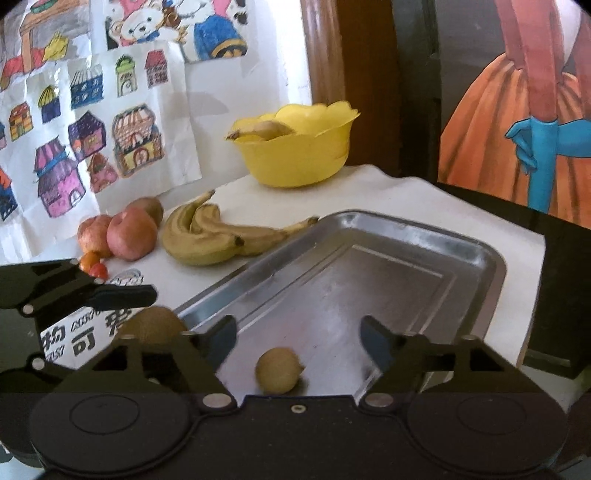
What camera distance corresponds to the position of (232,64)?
1.329 ft

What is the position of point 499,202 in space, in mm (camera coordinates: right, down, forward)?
(491, -127, 536)

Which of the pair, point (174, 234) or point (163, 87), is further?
point (163, 87)

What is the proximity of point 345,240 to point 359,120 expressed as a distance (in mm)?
319

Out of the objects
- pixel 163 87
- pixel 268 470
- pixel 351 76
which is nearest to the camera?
pixel 268 470

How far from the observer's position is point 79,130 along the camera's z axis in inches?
10.76

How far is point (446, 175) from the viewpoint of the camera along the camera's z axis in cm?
59.8

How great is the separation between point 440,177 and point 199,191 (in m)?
0.560

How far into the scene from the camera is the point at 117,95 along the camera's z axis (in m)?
0.296

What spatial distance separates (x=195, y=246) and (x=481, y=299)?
256mm

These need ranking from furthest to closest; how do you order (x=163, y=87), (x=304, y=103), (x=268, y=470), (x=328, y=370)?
(x=304, y=103) > (x=163, y=87) > (x=328, y=370) > (x=268, y=470)

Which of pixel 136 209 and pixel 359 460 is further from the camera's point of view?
pixel 136 209

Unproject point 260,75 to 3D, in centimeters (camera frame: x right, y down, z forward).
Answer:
(-7.3, -34.8, 45.4)

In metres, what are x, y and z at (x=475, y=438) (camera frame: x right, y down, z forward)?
(0.034, 0.036, 0.036)

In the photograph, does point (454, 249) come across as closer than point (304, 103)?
Yes

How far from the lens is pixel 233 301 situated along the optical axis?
23.5cm

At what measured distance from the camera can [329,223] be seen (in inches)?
12.27

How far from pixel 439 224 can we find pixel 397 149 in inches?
16.00

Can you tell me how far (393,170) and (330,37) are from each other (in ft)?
1.203

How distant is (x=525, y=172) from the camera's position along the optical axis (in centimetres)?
45.2

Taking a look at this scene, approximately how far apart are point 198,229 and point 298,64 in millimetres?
398

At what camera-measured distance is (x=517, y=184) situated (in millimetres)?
480

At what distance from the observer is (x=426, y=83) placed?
0.494m
